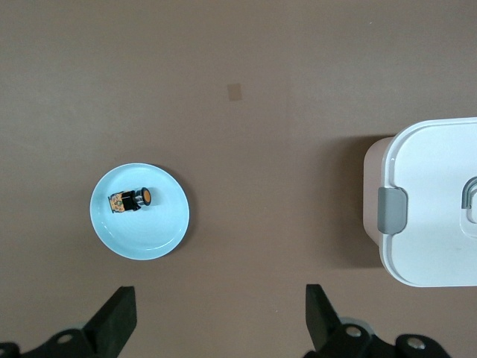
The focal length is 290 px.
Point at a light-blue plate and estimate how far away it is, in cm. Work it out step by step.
Position in the image: (147, 233)
Edge pixels: (90, 211), (188, 211)
Size in the image = 188 - 90 = 98 px
Real size ≈ 18.7 cm
Distance = focal length × real size / size in the image = 290 × 18.7 / 98 = 55.3 cm
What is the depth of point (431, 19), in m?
0.50
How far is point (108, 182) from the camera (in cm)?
54.2
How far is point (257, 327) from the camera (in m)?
0.59
